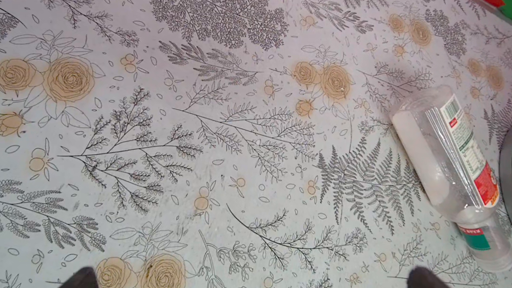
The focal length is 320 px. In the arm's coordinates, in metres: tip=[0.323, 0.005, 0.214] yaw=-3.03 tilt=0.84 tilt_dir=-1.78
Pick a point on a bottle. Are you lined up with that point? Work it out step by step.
Bottle: pixel (431, 123)
Spot straight below the gripper: (175, 240)
Gap right in the image ≈ 0.246 m
Gap up in the image ≈ 0.101 m
Image right, in the arm's axes = (cos(yaw), sin(yaw)) = (cos(-3.03), sin(-3.03)) = (-0.994, -0.111)
Image up, in the arm's axes = (-sin(yaw), cos(yaw)) = (0.111, -0.994)
Move = gap right × image right + gap up × image up = 0.246 × (-0.994, -0.111) + 0.101 × (0.111, -0.994) = (-0.233, -0.128) m
Goal = tip + move = (0.323, 0.005) + (-0.233, -0.128) = (0.090, -0.123) m
Distance to move = √((-0.233)² + (-0.128)²) = 0.266 m
Lined up (within 0.02 m)? 0.266 ≥ 0.02, so no
